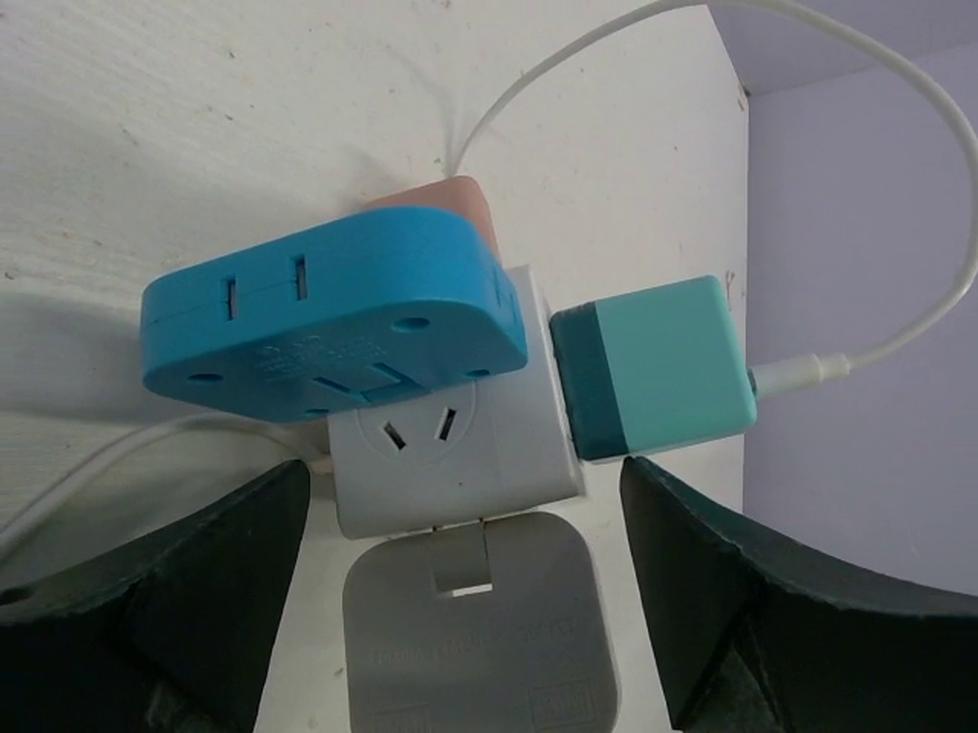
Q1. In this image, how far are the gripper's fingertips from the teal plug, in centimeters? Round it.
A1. 5

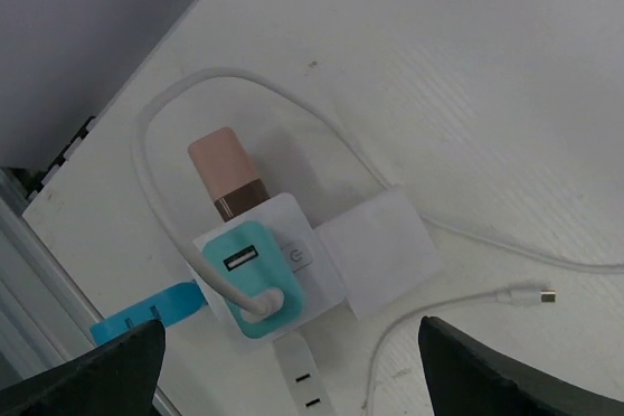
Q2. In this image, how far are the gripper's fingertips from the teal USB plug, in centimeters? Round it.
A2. 5

